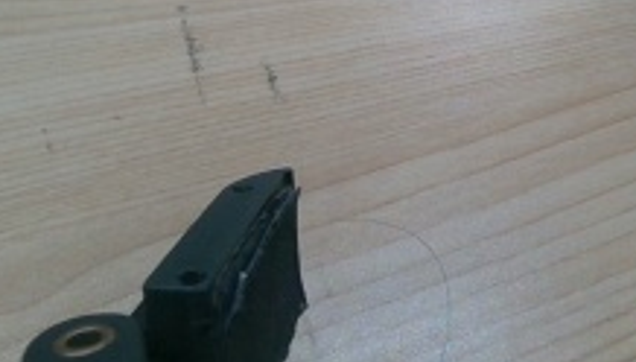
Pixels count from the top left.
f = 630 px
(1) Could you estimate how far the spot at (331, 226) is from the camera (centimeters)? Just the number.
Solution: 16.7
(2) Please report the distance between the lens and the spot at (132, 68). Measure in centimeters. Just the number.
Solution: 19.5
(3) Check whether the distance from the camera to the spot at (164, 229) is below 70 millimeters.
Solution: No.
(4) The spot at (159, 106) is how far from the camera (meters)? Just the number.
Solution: 0.188
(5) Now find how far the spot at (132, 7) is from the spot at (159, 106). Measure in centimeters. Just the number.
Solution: 4.2
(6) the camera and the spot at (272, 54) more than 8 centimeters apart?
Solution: Yes.
